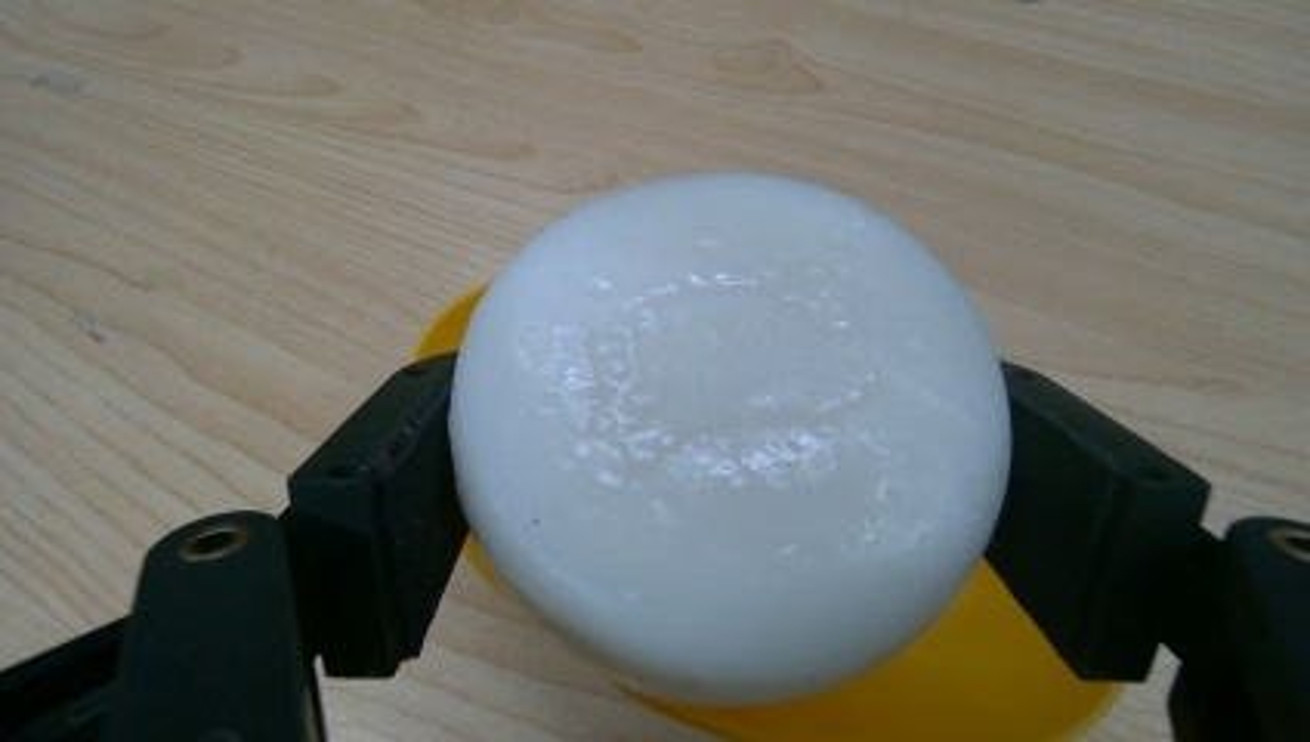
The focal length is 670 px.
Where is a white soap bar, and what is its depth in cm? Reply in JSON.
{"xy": [730, 418], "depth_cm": 7.1}
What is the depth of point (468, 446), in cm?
7.5
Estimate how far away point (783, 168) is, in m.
0.213
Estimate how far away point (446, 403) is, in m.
0.083
